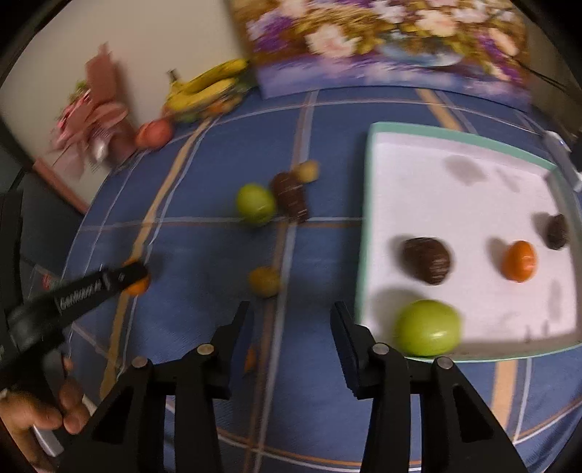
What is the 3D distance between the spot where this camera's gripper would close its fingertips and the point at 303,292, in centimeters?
5.3

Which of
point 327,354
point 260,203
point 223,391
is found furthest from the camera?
point 260,203

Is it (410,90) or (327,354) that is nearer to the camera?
(327,354)

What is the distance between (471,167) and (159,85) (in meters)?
0.66

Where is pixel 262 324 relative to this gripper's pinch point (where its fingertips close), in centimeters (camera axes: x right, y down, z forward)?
(-2.4, 2.5, 4.9)

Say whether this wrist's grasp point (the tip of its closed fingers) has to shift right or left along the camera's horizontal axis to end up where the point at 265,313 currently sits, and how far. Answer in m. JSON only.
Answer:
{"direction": "left", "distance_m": 0.022}

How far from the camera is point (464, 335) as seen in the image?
0.12 meters

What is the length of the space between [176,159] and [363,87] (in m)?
0.36

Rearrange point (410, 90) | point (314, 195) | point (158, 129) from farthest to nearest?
point (158, 129) → point (410, 90) → point (314, 195)

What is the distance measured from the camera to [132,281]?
0.509 ft

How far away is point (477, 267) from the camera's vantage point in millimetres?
140

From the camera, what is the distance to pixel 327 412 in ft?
0.43

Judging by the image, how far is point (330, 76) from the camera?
30.3 cm

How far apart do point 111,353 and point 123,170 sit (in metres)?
0.47

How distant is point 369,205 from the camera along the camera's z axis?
0.17 metres

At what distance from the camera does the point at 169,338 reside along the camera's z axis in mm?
195

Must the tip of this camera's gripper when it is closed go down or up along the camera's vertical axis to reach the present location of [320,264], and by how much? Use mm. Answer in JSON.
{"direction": "up", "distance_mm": 24}

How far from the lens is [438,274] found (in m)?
0.13

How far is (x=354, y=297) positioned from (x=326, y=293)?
2.3 centimetres

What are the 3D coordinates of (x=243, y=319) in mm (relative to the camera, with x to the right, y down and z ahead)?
(-22, 32, 99)

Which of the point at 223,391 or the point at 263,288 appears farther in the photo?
the point at 263,288

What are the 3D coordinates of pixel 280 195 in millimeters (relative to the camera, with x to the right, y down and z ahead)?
(-9, -51, 205)

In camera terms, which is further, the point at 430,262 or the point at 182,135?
the point at 182,135

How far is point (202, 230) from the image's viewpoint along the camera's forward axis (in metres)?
0.25

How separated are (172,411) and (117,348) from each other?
12.6 centimetres

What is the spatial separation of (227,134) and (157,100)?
1.117 feet

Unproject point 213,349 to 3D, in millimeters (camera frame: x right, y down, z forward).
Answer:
(-29, 37, 75)
